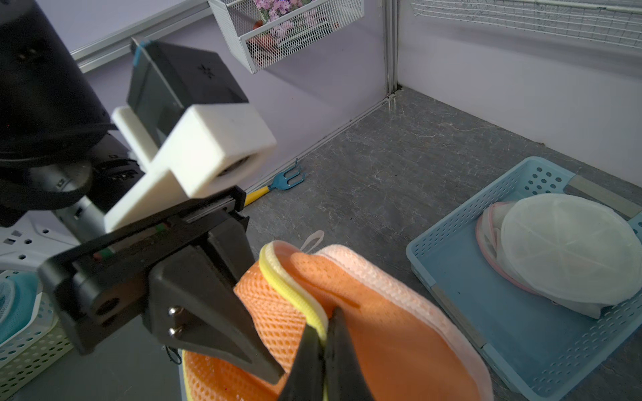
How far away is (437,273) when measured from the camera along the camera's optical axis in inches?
15.87

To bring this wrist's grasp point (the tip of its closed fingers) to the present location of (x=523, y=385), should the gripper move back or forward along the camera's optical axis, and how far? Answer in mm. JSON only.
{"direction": "forward", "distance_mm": 150}

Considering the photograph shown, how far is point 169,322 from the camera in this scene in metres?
0.104

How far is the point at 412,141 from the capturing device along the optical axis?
60.5cm

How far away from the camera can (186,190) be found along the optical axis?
7.1 centimetres

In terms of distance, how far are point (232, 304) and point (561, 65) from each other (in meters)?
0.628

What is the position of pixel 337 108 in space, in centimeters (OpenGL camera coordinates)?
(4.7, 26.3, -73.0)

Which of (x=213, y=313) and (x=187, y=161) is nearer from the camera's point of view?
(x=187, y=161)

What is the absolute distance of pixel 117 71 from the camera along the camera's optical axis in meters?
0.432

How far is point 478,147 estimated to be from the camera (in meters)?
0.539

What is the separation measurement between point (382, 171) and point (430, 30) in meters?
0.377

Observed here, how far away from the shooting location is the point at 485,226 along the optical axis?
1.329 ft

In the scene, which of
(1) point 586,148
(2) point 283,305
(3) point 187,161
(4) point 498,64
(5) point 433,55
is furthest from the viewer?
(5) point 433,55

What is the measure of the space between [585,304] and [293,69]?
689 millimetres

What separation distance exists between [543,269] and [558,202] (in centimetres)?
10.7

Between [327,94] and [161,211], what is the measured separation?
655mm

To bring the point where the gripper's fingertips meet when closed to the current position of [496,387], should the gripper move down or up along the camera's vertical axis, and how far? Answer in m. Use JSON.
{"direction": "down", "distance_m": 0.197}

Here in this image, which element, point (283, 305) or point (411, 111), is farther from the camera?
point (411, 111)

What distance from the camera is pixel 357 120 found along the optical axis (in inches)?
28.90

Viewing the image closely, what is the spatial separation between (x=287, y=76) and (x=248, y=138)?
0.594 metres

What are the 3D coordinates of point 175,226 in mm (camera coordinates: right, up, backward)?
(-72, -14, -110)

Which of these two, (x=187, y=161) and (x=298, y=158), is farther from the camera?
(x=298, y=158)

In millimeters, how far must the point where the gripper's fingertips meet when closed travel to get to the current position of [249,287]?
36

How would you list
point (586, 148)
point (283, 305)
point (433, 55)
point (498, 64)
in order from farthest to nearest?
point (433, 55) > point (498, 64) > point (586, 148) > point (283, 305)

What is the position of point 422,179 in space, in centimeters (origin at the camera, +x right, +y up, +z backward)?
(23.4, 3.4, -52.8)

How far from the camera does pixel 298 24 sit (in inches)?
16.54

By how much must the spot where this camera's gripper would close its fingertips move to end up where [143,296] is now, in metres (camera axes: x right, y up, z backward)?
(-0.081, 0.008, -0.005)
